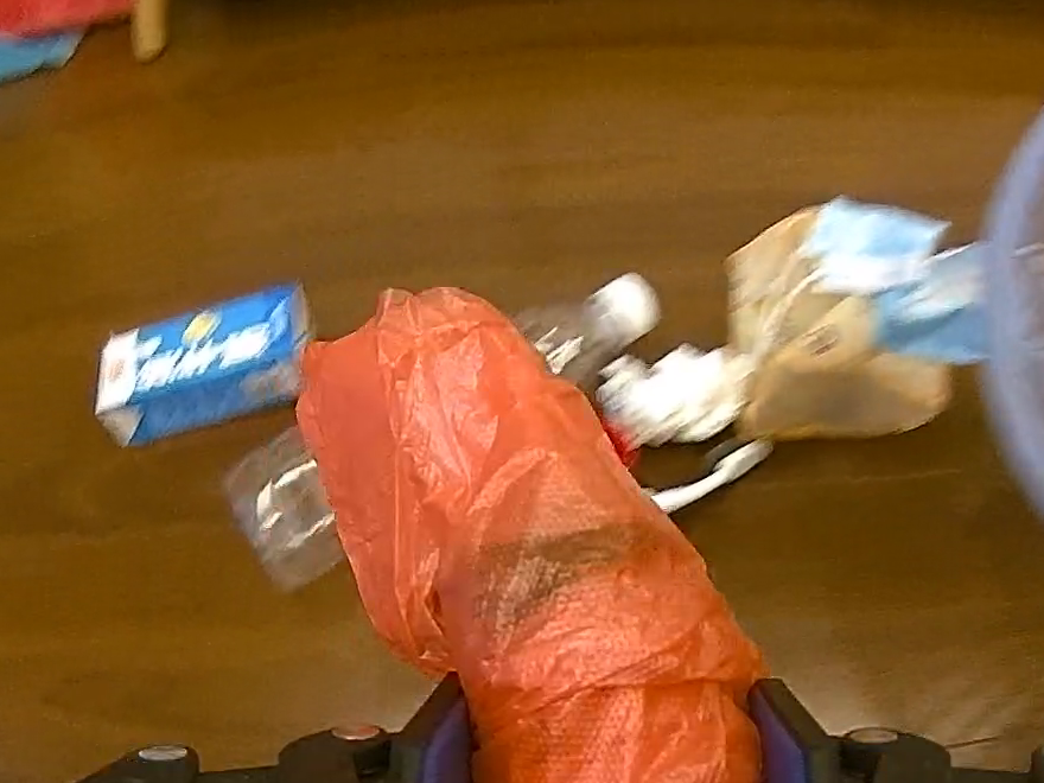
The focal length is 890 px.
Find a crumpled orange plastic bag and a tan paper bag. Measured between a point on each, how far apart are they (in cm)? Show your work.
Crumpled orange plastic bag: at (546, 545), depth ≈ 14.4 cm
Tan paper bag: at (831, 343), depth ≈ 39.6 cm
Difference in the image plane ≈ 13.2 cm
Depth difference = 39.6 − 14.4 = 25.2 cm
Straight-line distance = √(difference in the image plane² + depth difference²) = √(13.2² + 25.2²) = 28.4 cm
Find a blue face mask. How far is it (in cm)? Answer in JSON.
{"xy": [903, 272], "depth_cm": 38.1}
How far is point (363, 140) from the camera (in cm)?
60.5
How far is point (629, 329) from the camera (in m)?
0.450
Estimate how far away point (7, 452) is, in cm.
44.9
